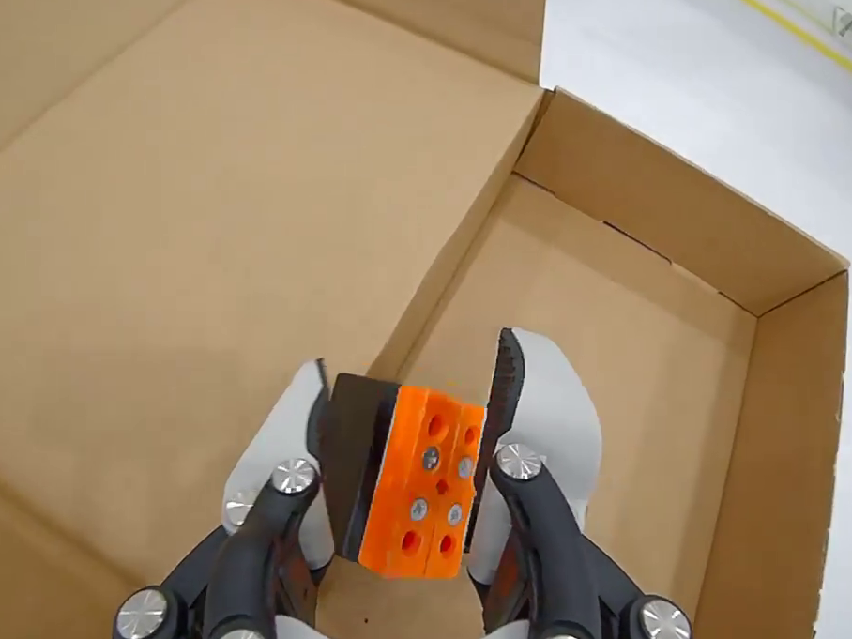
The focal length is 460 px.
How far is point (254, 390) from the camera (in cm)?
17.1
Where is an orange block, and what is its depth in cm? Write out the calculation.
Location: (423, 478)
Edges: (405, 578), (448, 395)
Apparent span = √((448 - 405)² + (578 - 395)²) = 188 px
Real span ≈ 5.4 cm
Distance from the camera = focal length · real span / apparent span = 460 · 5.4 / 188 = 13.2 cm
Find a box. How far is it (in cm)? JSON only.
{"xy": [616, 327], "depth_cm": 28.3}
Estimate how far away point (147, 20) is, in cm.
23.7
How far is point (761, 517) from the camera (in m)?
0.227
